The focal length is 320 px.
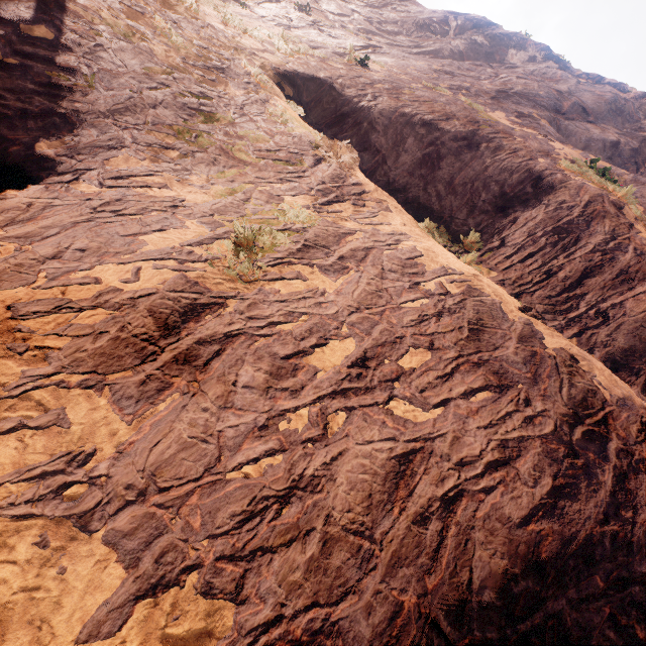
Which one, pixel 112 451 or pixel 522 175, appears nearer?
pixel 112 451

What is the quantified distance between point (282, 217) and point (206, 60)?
5.90 meters

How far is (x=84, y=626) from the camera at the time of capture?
7.51 ft

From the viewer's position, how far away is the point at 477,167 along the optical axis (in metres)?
10.4

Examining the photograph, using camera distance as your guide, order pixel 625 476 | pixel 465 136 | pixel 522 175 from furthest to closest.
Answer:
pixel 465 136 → pixel 522 175 → pixel 625 476

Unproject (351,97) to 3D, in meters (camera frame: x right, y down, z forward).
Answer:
(0.97, -7.61, 10.89)

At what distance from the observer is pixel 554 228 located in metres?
8.88

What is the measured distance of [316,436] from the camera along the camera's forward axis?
3.50 metres

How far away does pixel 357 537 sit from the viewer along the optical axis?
3.04 metres

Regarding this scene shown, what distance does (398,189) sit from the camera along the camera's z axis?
34.9 ft

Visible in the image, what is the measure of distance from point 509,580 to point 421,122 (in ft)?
39.3

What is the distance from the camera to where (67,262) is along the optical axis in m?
4.12

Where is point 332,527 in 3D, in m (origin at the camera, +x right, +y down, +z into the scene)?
(0.09, 1.93, 3.04)

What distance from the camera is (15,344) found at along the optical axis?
325cm

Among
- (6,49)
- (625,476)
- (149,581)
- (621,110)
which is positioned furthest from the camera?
(621,110)

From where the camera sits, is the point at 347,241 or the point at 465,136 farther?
the point at 465,136

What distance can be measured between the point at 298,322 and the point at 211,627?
3111mm

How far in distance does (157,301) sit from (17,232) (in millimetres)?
2388

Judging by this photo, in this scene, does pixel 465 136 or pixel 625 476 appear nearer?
pixel 625 476

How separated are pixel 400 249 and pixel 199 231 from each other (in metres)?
3.73

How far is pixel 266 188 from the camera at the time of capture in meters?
7.07

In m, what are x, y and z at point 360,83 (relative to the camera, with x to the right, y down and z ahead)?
(1.34, -8.50, 11.45)

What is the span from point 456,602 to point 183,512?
8.61ft
